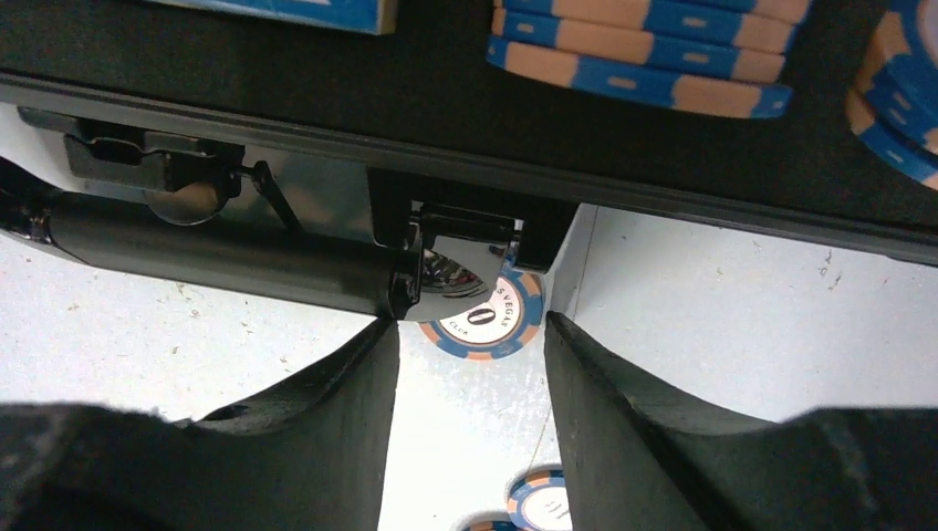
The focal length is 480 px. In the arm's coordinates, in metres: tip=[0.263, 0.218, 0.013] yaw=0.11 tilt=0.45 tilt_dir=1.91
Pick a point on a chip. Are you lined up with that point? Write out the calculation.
Chip: at (646, 85)
Spot straight below the gripper: (472, 317)
Gap right in the picture ≈ 0.027 m
Gap up in the picture ≈ 0.075 m
Picture right, in the arm's axes = (cos(yaw), sin(yaw)) = (cos(0.11), sin(0.11)) = (0.994, 0.110)
Picture up, in the arm's axes = (-sin(yaw), cos(yaw)) = (-0.110, 0.994)
Move = gap right × picture right + gap up × picture up = 0.027 × (0.994, 0.110) + 0.075 × (-0.110, 0.994) = (0.019, 0.078) m
Target = tip + move = (0.263, 0.218) + (0.019, 0.078) = (0.282, 0.296) m
Distance to move = √(0.019² + 0.078²) = 0.080 m
Lined up (within 0.02 m)? 0.080 ≥ 0.02, so no
